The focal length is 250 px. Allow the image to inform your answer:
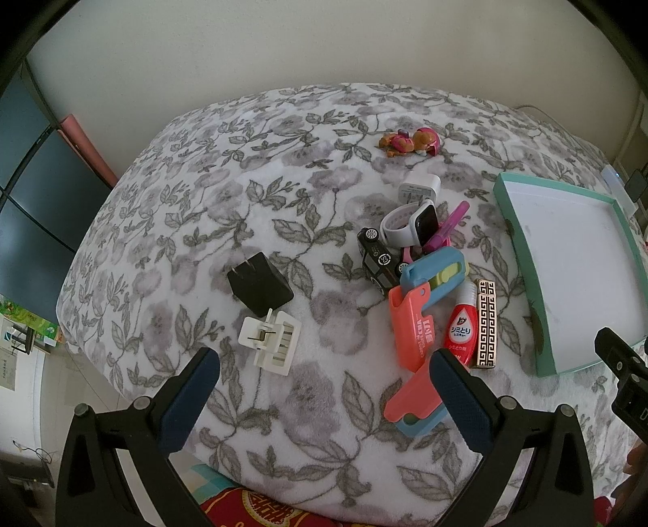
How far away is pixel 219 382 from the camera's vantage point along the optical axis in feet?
0.709

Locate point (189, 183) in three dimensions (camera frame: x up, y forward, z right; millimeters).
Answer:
(167, 370, -233)

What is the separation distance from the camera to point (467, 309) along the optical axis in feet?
0.601

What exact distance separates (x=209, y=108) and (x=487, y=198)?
0.716m

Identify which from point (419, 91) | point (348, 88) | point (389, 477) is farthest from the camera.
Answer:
point (348, 88)

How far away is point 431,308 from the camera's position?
0.210m

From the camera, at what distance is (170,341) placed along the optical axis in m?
0.244

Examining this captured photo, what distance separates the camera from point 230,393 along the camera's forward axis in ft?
0.682

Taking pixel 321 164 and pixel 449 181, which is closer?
pixel 449 181

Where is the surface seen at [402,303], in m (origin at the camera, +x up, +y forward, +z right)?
(-0.017, 0.169, 0.056)

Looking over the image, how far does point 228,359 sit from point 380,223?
21.0cm

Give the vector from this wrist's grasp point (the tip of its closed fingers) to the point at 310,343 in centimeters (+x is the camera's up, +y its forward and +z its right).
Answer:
(-2.3, 8.7, -1.0)

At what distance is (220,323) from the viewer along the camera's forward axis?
0.242 metres

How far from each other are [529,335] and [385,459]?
0.176 m

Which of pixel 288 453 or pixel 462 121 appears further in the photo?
pixel 462 121

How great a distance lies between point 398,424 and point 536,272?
0.183m

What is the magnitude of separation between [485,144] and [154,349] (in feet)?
1.788

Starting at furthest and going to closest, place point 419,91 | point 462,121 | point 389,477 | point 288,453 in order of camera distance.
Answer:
point 419,91 > point 462,121 > point 288,453 > point 389,477

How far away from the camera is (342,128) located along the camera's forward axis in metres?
0.348

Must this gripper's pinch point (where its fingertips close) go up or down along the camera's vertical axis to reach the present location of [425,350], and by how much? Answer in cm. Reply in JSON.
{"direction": "down", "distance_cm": 2.1}

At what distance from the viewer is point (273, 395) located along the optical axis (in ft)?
0.664

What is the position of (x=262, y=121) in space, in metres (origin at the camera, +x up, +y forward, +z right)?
(0.313, 0.414, -0.119)

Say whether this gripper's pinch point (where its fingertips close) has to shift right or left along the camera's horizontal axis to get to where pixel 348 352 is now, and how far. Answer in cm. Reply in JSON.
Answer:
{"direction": "right", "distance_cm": 2.2}

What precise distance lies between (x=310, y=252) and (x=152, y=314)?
22.1 centimetres

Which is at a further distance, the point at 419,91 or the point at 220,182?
the point at 419,91

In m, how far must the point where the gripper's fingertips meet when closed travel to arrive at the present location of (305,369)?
0.091

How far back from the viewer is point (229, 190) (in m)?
0.326
